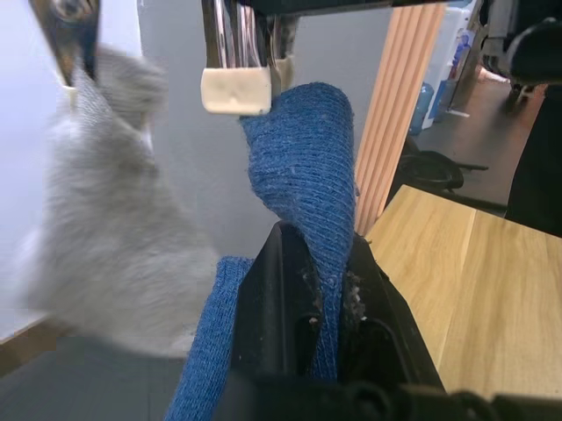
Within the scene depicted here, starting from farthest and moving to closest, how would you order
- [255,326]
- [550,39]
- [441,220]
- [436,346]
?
[441,220] > [436,346] > [550,39] > [255,326]

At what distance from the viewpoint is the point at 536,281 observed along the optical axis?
37.2 centimetres

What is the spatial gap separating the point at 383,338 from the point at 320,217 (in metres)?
0.026

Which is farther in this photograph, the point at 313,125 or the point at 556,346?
the point at 556,346

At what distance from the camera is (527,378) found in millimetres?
272

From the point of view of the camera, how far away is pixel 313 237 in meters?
0.072

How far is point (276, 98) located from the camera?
0.293 ft

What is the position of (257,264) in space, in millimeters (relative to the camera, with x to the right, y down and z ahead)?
(-5, 12, 75)

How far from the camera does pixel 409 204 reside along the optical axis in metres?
0.501

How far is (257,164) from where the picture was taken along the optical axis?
0.276ft

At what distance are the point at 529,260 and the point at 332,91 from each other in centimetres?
42.9

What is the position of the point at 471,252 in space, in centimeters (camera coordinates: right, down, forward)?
(23.0, 5.3, 41.2)

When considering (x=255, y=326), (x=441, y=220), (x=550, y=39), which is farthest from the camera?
(x=441, y=220)

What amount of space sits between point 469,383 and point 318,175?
0.914ft

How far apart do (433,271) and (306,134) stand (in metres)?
0.356

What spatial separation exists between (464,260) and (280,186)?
0.393 meters

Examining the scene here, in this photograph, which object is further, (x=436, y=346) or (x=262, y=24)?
(x=436, y=346)

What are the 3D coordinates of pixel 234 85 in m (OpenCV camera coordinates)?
(-0.012, -0.033, 0.092)

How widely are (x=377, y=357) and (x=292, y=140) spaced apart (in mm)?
49

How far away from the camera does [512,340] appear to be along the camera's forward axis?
304mm

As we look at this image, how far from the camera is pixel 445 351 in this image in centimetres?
29.4

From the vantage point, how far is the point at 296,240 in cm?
7.4

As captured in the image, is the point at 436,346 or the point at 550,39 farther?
the point at 436,346
